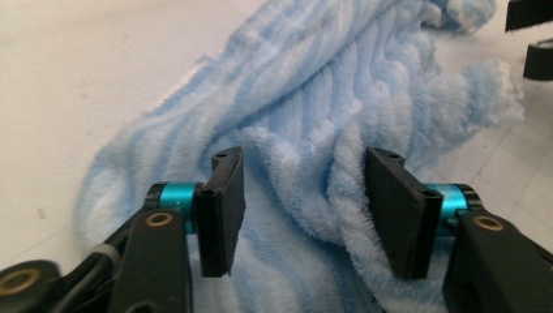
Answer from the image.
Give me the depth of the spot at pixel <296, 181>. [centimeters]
About 10.1 centimeters.
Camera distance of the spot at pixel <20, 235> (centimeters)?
About 11.0 centimeters.
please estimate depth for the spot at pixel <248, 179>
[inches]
About 4.8 inches.
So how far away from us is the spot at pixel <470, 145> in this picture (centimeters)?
About 18.0 centimeters.
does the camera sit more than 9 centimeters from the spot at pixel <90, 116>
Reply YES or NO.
YES.
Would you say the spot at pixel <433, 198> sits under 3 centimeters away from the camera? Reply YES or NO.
NO.
